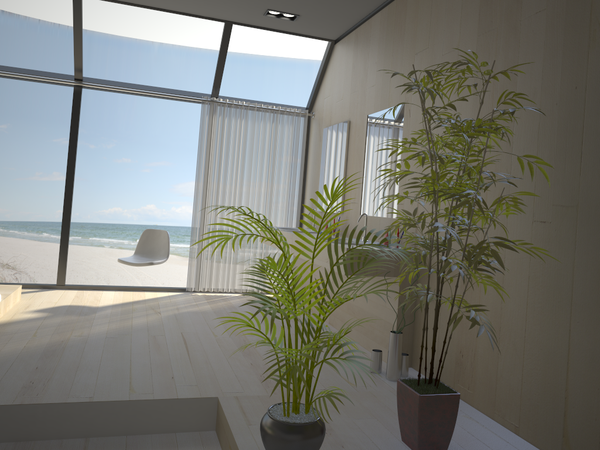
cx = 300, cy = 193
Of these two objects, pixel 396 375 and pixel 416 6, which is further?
pixel 416 6

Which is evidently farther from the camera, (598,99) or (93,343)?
(93,343)

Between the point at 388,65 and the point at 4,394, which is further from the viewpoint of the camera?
the point at 388,65

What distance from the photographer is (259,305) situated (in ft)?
16.9

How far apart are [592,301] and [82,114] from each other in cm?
1479

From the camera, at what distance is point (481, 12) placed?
3.05 meters

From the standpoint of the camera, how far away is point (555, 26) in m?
2.48

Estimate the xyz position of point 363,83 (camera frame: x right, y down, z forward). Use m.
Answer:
(0.56, -0.98, 4.61)

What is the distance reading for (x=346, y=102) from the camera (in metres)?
4.96

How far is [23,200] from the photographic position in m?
14.0

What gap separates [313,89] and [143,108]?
35.1 ft

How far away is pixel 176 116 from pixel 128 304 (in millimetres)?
11466

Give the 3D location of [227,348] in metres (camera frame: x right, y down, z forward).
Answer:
(-0.50, 1.07, 3.58)

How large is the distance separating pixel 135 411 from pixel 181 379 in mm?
377

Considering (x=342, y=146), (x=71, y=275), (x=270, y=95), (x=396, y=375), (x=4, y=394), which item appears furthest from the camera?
(x=270, y=95)

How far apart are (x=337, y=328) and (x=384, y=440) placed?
2.06 m

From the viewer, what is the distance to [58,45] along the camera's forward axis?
47.2 ft

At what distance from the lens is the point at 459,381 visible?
9.73ft

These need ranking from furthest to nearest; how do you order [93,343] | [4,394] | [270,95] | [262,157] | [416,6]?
[270,95] > [262,157] > [416,6] > [93,343] > [4,394]

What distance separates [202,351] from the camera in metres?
3.47

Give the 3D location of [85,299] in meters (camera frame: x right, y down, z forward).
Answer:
(-1.99, 0.98, 4.80)

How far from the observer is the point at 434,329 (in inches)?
90.5

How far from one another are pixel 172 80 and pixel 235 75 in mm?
1871
